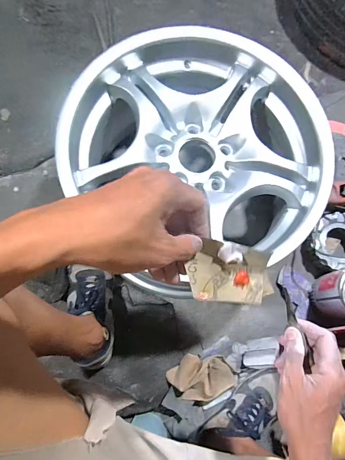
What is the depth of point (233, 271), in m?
0.288
